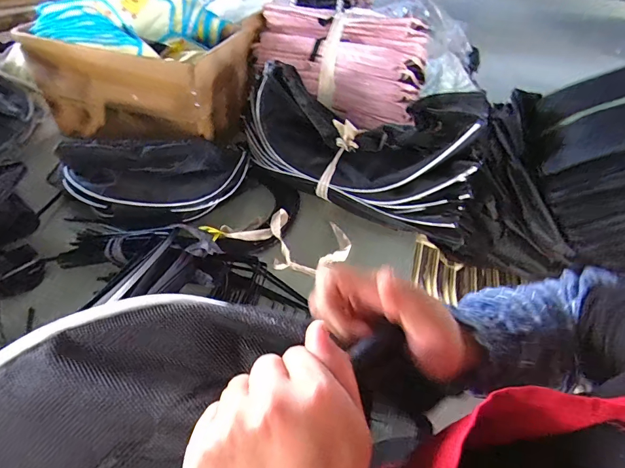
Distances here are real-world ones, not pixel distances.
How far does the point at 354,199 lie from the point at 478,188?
1.193 ft

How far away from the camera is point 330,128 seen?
38.91 inches

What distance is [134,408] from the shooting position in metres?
0.245

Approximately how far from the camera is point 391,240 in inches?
40.08

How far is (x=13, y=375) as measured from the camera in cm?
25.2

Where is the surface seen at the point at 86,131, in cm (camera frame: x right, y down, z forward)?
(-71.0, -32.2, 118.4)

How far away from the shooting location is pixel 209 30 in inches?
47.67

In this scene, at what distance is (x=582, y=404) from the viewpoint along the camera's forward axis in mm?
207

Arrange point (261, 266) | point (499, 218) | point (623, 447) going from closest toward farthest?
point (623, 447) < point (261, 266) < point (499, 218)

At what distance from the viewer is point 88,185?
845mm

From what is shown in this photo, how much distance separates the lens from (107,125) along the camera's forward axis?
3.749 ft

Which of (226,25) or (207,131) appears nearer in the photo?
(207,131)

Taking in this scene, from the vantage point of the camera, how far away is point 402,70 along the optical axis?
1.120m

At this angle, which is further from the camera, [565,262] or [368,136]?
[565,262]

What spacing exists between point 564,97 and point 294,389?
1327mm

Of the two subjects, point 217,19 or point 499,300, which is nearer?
point 499,300

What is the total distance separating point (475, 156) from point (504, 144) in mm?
368

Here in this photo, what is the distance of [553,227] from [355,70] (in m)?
0.733

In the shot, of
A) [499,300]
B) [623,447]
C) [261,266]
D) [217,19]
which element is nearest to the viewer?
[623,447]

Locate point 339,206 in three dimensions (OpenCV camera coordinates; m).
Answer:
(0.070, -0.072, 0.976)

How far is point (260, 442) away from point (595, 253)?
121.8 centimetres

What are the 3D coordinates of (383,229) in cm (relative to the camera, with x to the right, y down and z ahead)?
(18.8, -1.3, 100.1)

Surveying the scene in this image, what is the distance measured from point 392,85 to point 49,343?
1.098m
